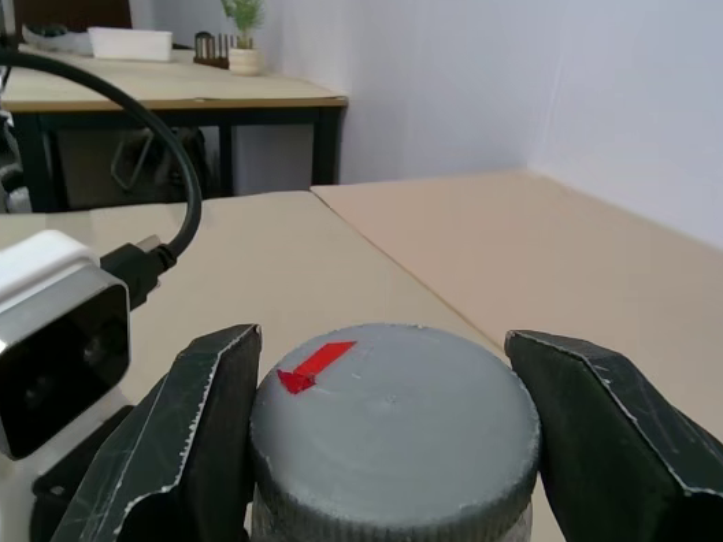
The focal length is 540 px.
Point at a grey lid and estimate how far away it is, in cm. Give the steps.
Position in the image: (399, 460)
Endpoints: (254, 446), (538, 446)
Size in pixels = 538 − 254 = 284 px
Actual size ≈ 4.2 cm
Depth = focal length × actual size / size in pixels = 540 × 4.2 / 284 = 8.0 cm
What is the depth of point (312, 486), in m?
0.073
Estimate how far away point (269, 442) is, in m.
0.080
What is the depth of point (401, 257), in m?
0.571
